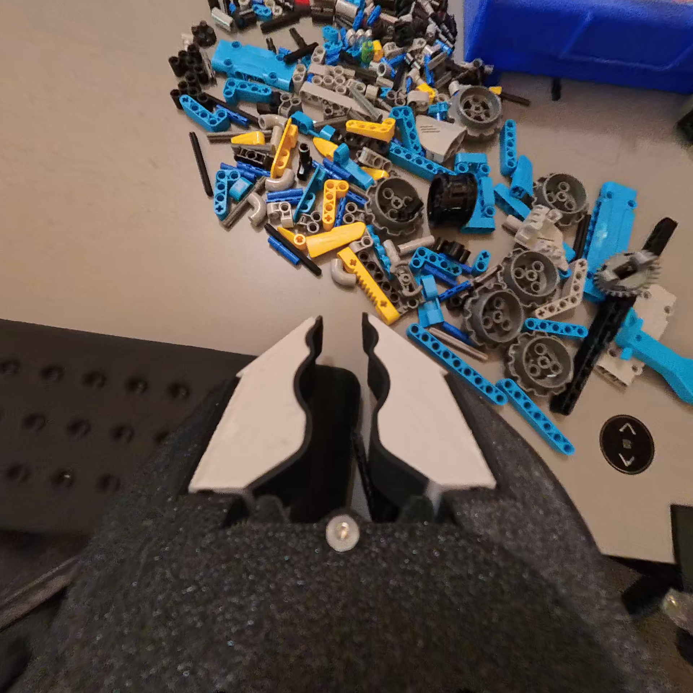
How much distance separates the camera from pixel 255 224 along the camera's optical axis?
0.186 m

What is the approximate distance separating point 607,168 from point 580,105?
55 millimetres

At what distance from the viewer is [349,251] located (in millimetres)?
183

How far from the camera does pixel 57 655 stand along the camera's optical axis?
1.64 inches

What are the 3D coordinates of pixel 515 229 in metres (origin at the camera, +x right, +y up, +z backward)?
(0.114, 0.079, -0.196)

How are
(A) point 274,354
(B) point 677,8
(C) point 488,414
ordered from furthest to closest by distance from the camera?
1. (B) point 677,8
2. (A) point 274,354
3. (C) point 488,414

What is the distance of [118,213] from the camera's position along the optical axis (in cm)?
18.5

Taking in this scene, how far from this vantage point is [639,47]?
190 millimetres

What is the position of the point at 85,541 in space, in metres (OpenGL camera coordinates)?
(-0.128, -0.096, -0.143)

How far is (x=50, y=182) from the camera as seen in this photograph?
18.5 cm

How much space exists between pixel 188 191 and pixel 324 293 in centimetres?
11.3

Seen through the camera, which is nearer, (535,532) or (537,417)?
(535,532)

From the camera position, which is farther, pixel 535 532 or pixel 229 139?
pixel 229 139

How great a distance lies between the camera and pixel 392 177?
180 mm

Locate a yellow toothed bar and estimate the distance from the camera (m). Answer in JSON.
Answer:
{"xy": [369, 285], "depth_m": 0.179}

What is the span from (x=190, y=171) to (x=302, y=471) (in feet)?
0.697

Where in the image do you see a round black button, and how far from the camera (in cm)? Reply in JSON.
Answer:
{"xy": [626, 444], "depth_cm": 17.9}

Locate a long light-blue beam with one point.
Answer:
(453,364)

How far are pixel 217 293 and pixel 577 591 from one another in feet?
0.630

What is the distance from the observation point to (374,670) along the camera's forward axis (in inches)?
1.48
